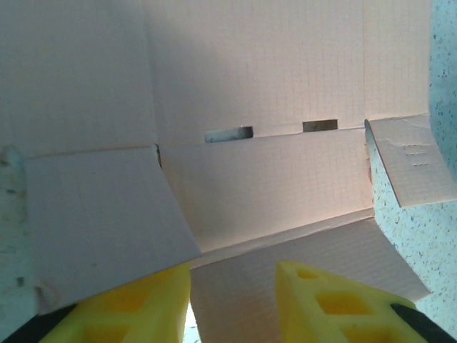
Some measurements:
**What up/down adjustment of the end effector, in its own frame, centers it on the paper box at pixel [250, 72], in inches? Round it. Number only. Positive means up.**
2

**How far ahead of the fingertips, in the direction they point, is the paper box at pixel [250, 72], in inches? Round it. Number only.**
2

